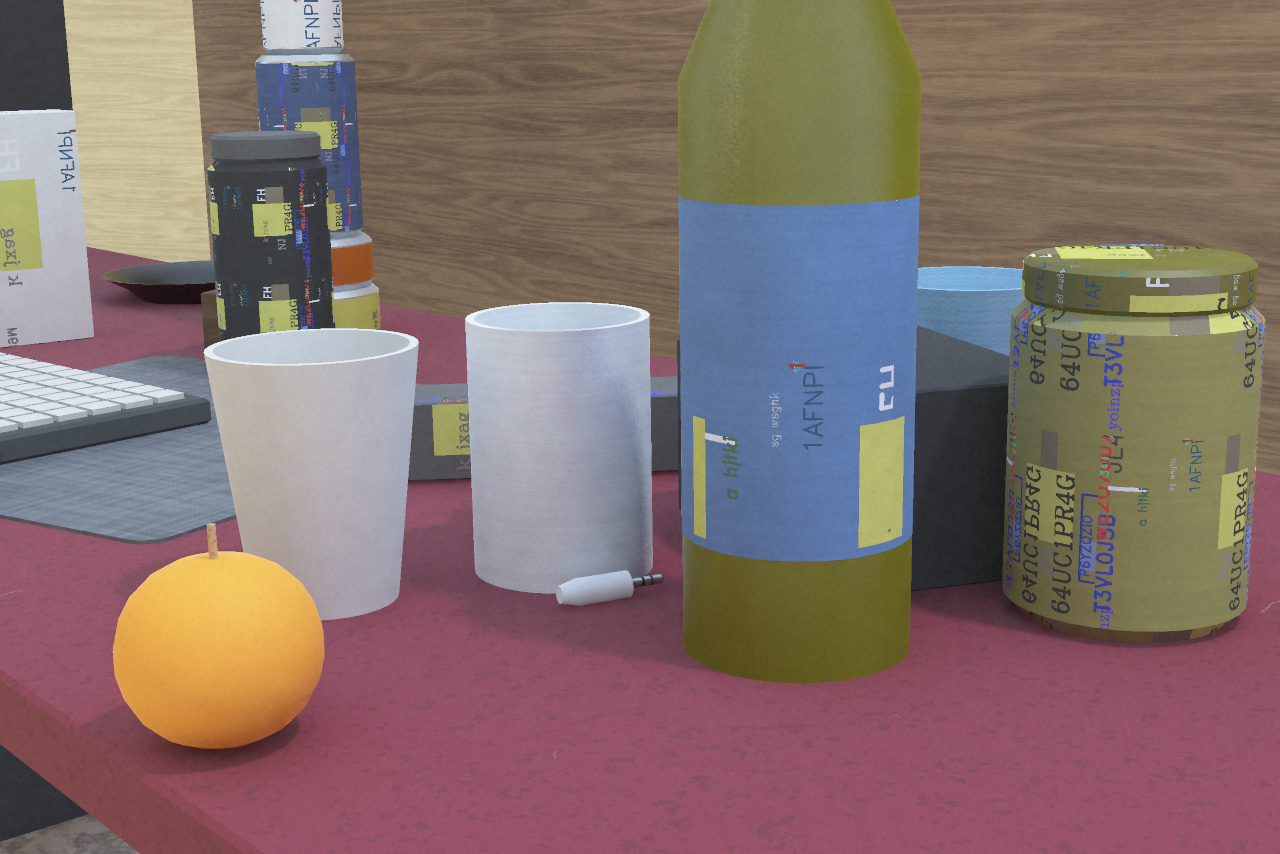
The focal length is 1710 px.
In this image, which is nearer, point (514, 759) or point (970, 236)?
point (514, 759)

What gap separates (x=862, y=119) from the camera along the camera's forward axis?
19.81 inches

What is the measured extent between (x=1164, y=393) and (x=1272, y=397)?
0.452 m

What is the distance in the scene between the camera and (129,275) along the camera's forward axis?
140.9cm

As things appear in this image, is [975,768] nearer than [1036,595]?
Yes

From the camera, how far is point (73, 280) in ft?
3.889

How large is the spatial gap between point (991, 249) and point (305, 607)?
0.697 meters

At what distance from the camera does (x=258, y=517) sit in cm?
59.7

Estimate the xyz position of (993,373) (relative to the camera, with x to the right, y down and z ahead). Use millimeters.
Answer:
(132, -20, 638)

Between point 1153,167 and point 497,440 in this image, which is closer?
point 497,440

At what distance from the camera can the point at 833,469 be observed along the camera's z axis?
524 mm

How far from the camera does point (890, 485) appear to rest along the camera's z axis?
536mm

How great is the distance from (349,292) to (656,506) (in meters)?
0.482

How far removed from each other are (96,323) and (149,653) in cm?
84.9

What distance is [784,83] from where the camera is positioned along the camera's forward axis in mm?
498

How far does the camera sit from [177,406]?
89.9cm

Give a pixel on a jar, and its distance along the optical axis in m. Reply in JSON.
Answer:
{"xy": [1132, 440], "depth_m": 0.550}

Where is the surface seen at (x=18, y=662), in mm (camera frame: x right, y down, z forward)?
(-206, 78, 568)
